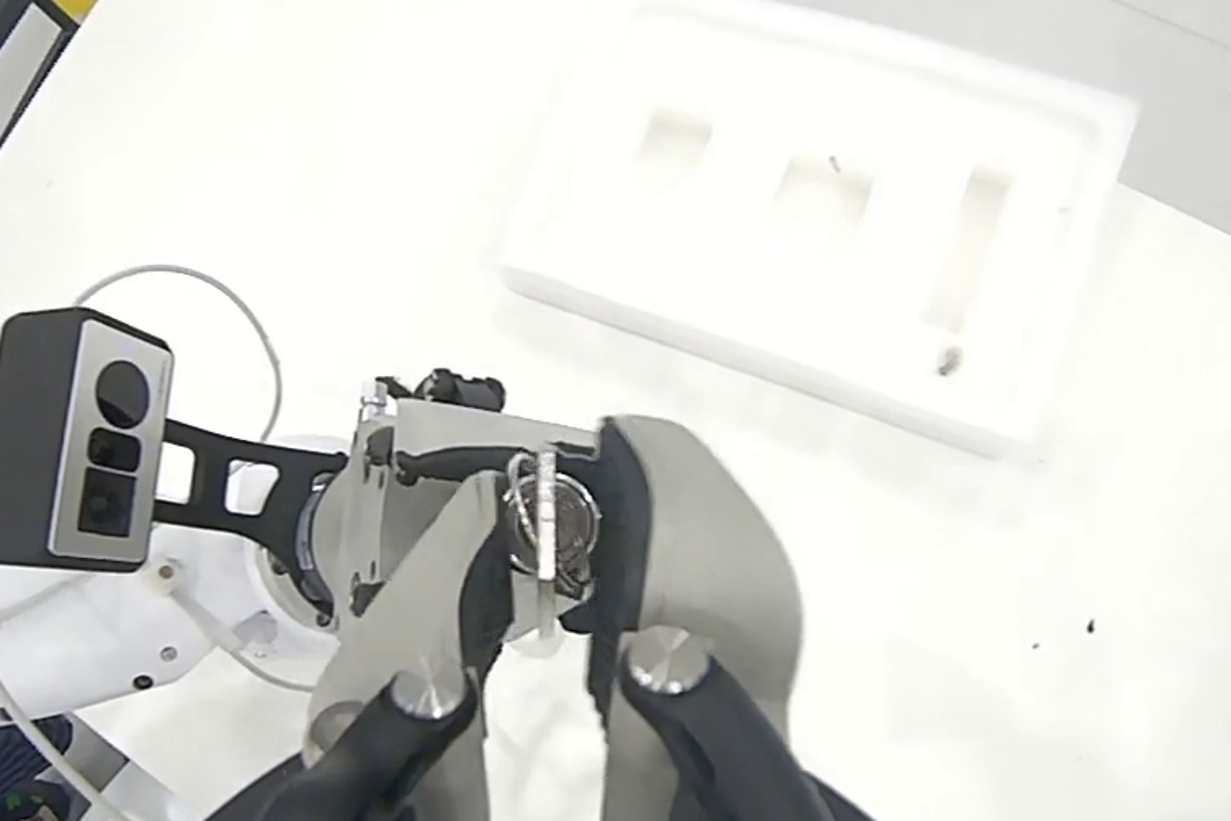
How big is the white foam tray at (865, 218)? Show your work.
True span: about 31.4 cm
Opposite edges: (552, 113), (1084, 285)
Span in the image = sqrt((1084 - 552)^2 + (285 - 113)^2) = 559 px
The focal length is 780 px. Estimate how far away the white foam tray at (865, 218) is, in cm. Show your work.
Distance from the camera = focal length * true span / span in the image = 780 * 31.4 / 559 = 43.8 cm
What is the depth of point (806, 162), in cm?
43.9
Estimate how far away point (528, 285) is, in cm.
46.3
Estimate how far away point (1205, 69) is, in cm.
101.2
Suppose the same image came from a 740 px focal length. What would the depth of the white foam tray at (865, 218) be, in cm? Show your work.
Distance from the camera = focal length * true span / span in the image = 740 * 31.4 / 559 = 41.6 cm
